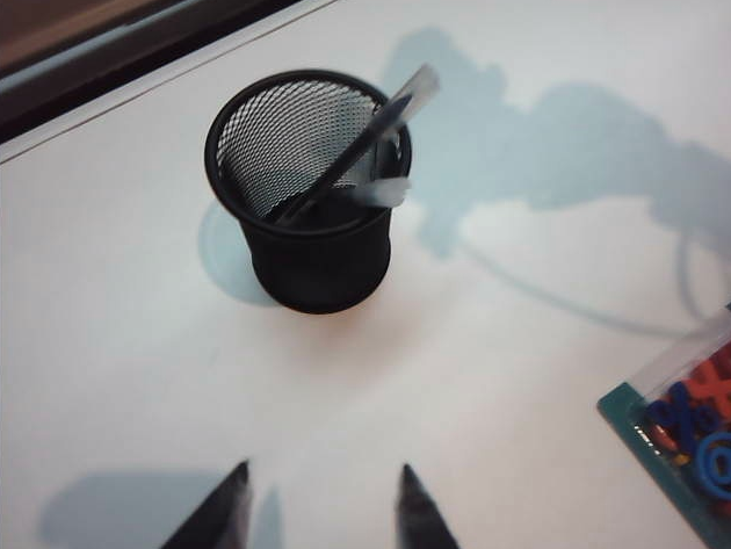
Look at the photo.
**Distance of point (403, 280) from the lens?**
12.3 inches

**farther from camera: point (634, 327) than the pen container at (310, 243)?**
yes

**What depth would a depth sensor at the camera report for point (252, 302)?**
12.1 inches

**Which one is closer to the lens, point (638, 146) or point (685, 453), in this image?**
point (685, 453)

